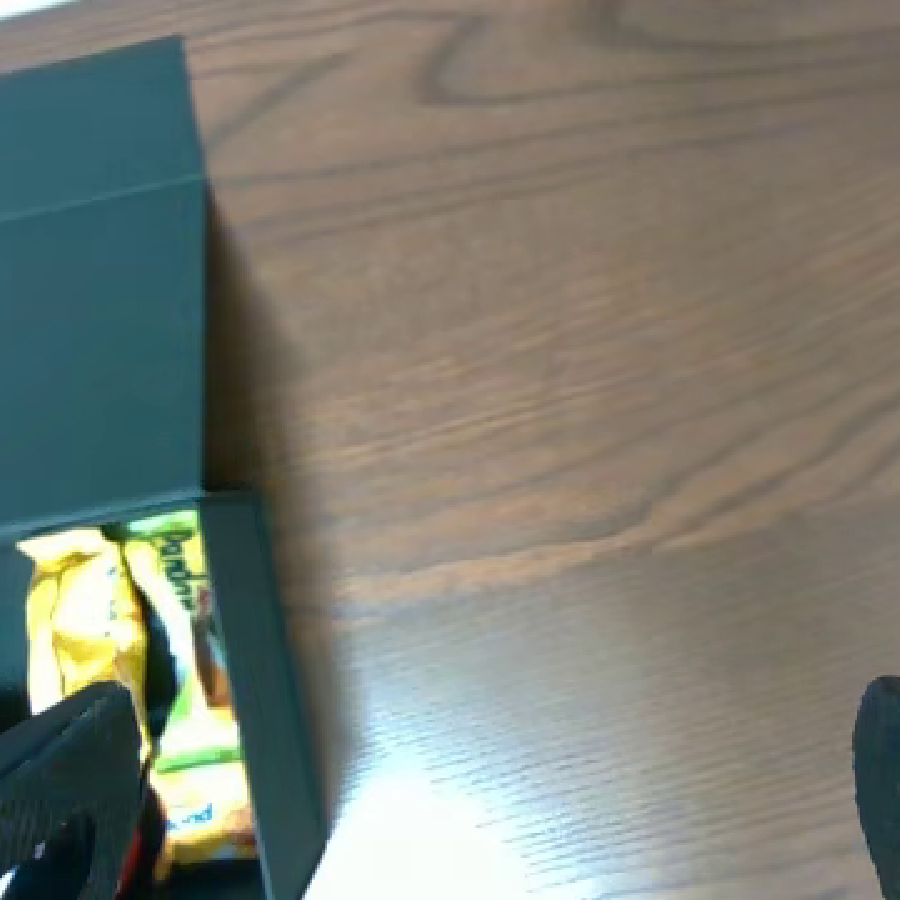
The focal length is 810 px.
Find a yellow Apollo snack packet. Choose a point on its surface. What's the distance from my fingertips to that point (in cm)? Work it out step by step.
Where the fingertips would meet: at (483, 744), depth ~ 9.5 cm
Yellow Apollo snack packet: at (83, 608), depth ~ 37.0 cm
Forward = object depth - fingertip depth = 37.0 - 9.5 = 27.5 cm
Right of the fingertips ~ -18.4 cm
Down from the fingertips ~ 4.0 cm
Straight-line distance = sqrt(forward**2 + right**2 + down**2) = sqrt(27.5**2 + (-18.4)**2 + 4.0**2) = 33.3 cm
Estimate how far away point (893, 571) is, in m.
0.400
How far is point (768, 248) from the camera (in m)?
0.408
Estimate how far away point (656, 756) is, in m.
0.400
